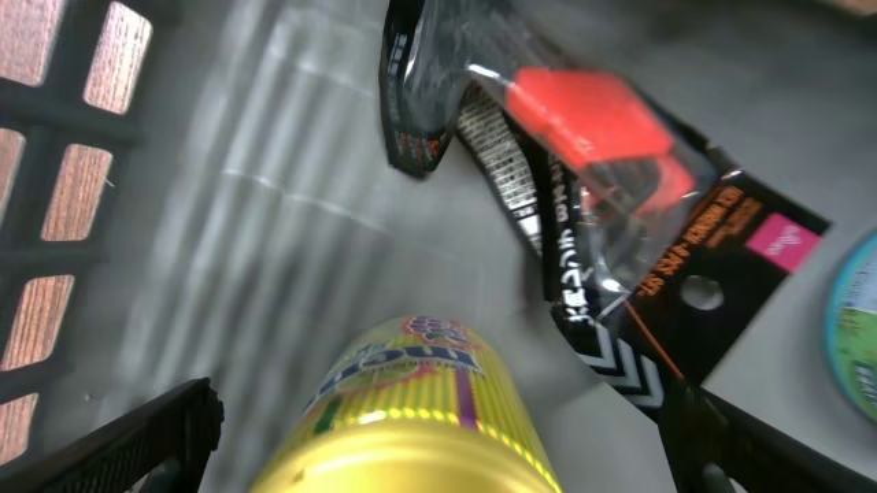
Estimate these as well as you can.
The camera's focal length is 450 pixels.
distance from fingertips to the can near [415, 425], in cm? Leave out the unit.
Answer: 3.5
